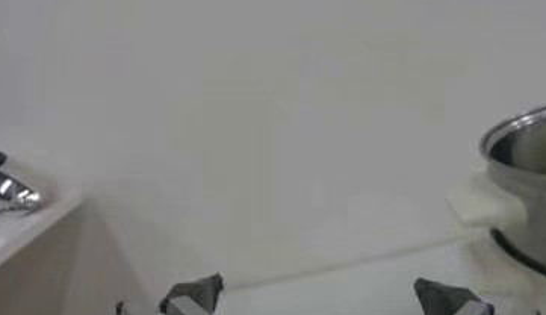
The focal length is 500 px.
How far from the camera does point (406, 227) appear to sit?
2.362 ft

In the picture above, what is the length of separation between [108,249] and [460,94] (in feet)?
1.829

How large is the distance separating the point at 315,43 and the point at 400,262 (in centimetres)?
32.9

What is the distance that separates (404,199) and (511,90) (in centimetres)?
21.2

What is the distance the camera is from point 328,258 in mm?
737

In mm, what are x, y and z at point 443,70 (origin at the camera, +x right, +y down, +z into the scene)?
(235, -119, 670)

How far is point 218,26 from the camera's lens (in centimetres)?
67.4

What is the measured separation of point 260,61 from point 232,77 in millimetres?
46

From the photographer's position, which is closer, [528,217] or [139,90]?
[528,217]

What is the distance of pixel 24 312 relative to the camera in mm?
787

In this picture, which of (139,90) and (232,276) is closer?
(139,90)

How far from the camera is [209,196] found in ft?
2.384

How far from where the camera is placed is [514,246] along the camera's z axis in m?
0.353

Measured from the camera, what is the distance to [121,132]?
2.338 feet

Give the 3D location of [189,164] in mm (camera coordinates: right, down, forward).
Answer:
(-117, 10, 718)

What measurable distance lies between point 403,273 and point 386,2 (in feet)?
1.199

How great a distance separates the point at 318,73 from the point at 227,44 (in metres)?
0.129

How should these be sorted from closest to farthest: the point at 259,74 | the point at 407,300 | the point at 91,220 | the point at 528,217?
the point at 528,217
the point at 407,300
the point at 259,74
the point at 91,220

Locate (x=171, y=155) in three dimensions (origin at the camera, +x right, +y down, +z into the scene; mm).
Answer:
(-142, -3, 716)

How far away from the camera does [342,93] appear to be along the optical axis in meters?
0.684

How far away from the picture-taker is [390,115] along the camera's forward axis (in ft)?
2.253

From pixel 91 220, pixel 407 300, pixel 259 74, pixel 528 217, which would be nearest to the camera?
pixel 528 217
